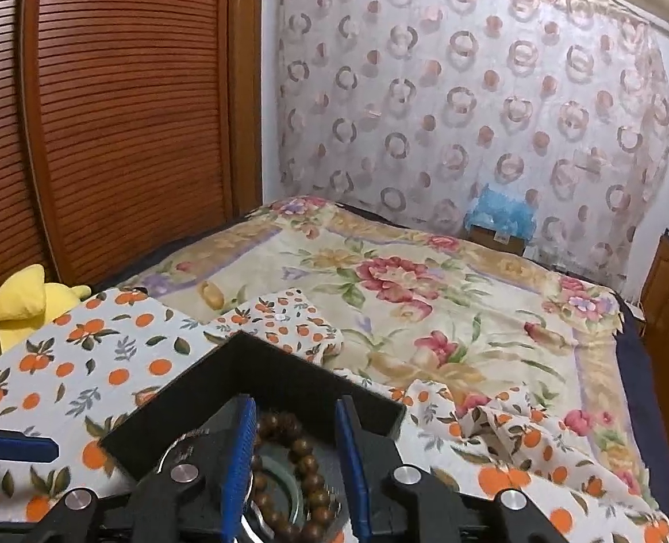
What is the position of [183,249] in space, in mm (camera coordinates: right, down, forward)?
(-432, -71, 955)

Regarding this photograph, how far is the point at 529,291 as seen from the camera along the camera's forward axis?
1038 mm

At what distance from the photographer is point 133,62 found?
751 millimetres

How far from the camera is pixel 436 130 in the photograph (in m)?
1.775

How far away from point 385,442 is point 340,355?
0.629 meters

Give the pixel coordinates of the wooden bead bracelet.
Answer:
[298, 478]

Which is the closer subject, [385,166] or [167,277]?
[167,277]

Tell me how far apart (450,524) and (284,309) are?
2.554 feet

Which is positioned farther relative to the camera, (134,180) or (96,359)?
(134,180)

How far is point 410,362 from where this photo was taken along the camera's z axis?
0.706 m

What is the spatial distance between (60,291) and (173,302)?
0.267m

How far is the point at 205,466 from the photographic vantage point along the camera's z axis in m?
0.074

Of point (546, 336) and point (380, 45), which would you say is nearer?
point (546, 336)

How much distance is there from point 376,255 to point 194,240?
58.8cm

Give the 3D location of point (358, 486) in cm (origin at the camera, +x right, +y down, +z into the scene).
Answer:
(0.7, 5.0, 7.2)

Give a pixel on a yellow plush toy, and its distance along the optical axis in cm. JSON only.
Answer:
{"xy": [4, 323], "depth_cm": 43.7}

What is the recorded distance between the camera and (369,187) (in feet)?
6.810

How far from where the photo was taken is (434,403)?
0.541m

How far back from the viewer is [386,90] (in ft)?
5.852
